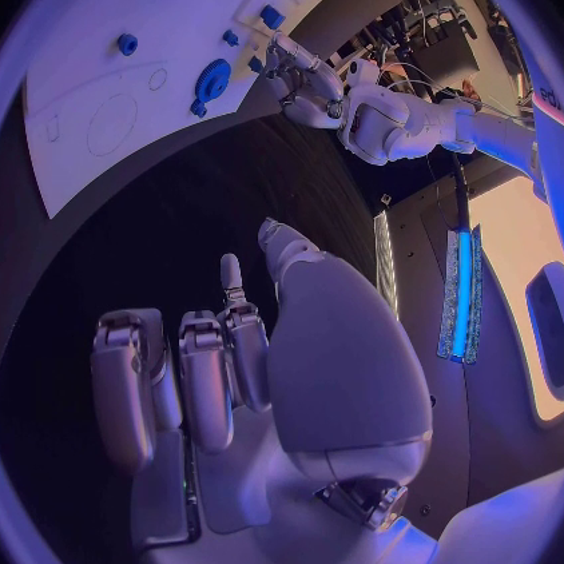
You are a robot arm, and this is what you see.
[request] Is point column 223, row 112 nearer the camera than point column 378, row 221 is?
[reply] yep
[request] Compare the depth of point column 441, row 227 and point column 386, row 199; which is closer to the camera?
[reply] point column 441, row 227
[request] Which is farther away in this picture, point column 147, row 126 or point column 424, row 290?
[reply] point column 424, row 290
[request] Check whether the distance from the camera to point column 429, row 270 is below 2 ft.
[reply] nope
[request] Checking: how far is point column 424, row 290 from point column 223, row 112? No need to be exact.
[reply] 7 ft
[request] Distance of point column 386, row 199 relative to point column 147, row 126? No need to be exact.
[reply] 10 ft
